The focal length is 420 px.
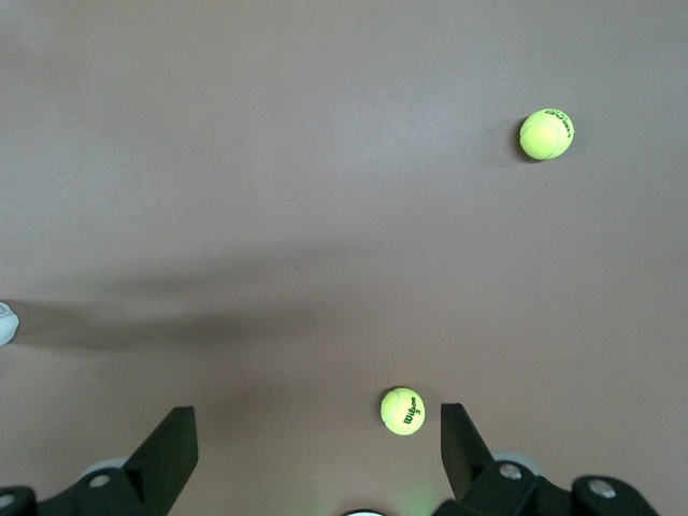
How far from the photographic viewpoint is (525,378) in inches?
26.14

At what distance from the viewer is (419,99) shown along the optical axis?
22.77 inches

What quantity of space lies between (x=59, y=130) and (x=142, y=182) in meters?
0.136

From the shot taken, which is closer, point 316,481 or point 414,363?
point 414,363

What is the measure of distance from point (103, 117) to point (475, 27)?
536mm

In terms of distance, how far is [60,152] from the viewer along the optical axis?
603 mm

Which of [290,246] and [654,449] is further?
[654,449]

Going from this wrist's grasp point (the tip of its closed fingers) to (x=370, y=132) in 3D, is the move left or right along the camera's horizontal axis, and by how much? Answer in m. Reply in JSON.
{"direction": "right", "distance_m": 0.044}

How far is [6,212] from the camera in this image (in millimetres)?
622

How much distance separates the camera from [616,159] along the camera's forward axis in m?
0.590

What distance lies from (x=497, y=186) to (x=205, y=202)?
1.403 ft

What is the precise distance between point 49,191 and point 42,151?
0.059 meters

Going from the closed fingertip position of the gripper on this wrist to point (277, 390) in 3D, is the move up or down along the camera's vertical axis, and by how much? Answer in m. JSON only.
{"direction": "down", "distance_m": 0.154}

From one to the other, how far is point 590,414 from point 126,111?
85.7 centimetres

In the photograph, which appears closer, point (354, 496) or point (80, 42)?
point (80, 42)

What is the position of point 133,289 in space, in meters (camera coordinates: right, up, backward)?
(-0.332, -0.047, -0.645)

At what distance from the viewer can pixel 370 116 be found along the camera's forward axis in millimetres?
585

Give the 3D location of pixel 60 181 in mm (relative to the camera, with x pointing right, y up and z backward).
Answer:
(-425, 117, -612)

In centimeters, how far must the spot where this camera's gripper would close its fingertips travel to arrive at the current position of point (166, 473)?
5.9

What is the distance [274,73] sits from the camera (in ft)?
1.888

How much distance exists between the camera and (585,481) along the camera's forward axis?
99 millimetres

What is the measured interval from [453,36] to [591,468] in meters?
0.721

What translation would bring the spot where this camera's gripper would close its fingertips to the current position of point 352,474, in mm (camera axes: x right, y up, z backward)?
(20, -307, -543)

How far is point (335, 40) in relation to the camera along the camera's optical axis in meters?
0.565

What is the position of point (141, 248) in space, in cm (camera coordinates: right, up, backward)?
(-31.3, 1.7, -63.1)
